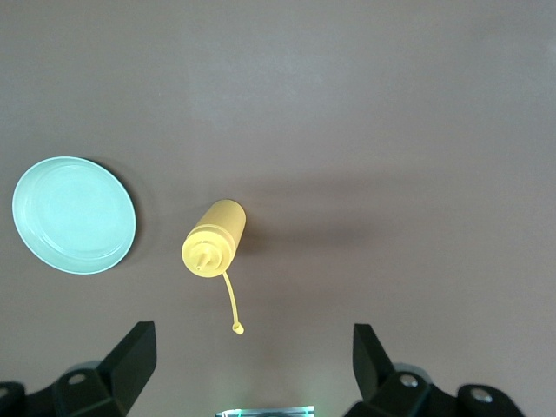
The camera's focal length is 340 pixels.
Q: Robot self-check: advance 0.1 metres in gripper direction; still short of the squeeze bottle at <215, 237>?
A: Yes
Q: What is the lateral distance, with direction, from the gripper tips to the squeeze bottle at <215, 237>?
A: Left: 0.064 metres
